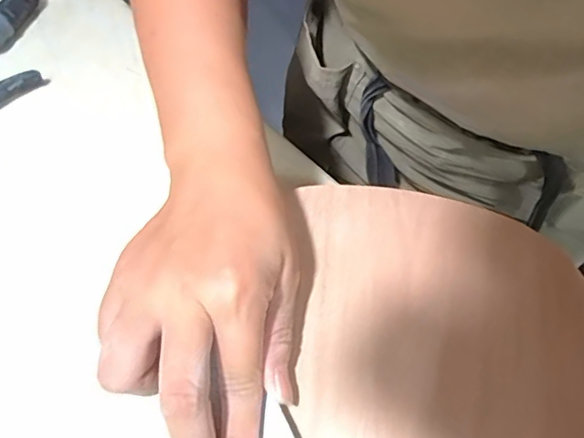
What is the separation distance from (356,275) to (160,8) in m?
0.177

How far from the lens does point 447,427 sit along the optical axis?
0.235 meters

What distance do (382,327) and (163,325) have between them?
10.4 centimetres

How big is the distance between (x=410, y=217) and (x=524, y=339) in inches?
3.34

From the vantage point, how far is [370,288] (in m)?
0.267

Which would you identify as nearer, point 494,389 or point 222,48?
point 494,389

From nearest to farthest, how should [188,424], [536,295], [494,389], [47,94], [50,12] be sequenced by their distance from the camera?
1. [188,424]
2. [494,389]
3. [536,295]
4. [47,94]
5. [50,12]

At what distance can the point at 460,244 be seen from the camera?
0.283 meters

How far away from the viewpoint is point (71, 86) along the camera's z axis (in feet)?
1.466

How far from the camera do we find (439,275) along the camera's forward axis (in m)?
0.272

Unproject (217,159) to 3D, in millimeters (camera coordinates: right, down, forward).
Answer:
(-35, -29, 251)

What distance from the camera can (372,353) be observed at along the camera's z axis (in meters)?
0.251

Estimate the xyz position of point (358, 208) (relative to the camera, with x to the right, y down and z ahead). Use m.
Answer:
(0.039, -0.007, 0.296)

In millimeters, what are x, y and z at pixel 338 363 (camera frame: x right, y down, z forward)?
(23, 67, 250)

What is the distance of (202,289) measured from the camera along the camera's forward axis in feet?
0.712

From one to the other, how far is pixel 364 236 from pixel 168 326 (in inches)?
4.64

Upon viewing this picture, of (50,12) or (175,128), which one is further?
(50,12)

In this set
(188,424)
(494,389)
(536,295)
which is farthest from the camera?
(536,295)

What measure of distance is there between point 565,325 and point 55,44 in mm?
448

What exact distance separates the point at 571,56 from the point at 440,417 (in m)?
0.164

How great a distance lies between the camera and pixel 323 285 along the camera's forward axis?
269mm

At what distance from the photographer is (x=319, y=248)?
0.281 meters

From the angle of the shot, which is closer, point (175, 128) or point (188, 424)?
point (188, 424)
